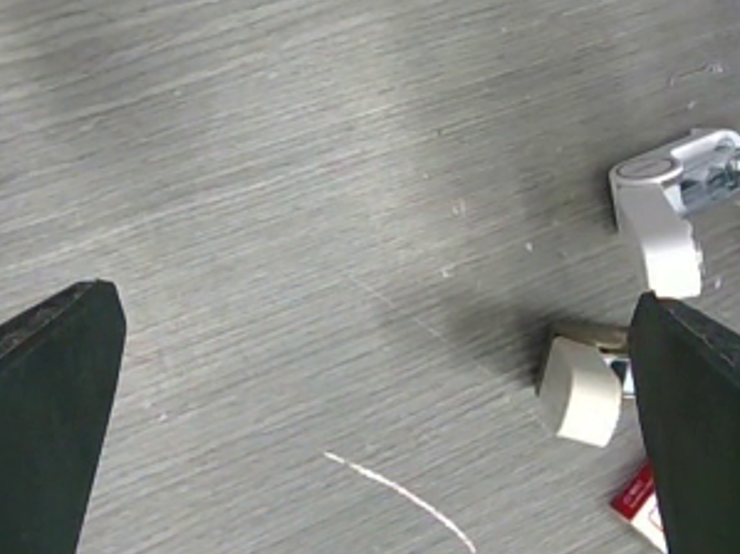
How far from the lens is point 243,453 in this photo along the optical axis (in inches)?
12.77

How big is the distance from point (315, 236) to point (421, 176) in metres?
0.042

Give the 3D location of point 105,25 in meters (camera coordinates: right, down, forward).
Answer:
(-0.075, -0.071, 0.271)

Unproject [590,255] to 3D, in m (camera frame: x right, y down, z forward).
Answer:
(0.082, -0.008, 0.362)

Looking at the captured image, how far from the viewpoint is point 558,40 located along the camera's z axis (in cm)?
33.3

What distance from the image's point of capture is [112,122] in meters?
0.279

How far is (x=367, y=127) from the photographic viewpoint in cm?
31.2

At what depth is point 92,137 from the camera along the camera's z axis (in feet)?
0.912

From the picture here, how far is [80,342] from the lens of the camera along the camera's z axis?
0.428 ft

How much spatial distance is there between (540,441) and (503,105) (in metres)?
0.131

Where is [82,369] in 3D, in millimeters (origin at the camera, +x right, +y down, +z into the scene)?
(-38, 12, 132)

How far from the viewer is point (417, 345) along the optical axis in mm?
341

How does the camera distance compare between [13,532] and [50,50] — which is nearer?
[13,532]

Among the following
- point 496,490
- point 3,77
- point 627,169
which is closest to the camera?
point 3,77

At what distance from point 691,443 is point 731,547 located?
0.015 m

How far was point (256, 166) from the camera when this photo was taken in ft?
0.985

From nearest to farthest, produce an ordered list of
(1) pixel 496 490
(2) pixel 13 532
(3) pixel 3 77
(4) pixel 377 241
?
(2) pixel 13 532
(3) pixel 3 77
(4) pixel 377 241
(1) pixel 496 490

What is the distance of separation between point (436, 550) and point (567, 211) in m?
0.134

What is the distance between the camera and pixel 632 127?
355mm

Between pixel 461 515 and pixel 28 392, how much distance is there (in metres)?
0.276

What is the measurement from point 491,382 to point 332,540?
0.259ft

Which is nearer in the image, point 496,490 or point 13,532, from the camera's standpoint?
point 13,532

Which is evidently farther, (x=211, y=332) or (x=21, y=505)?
(x=211, y=332)
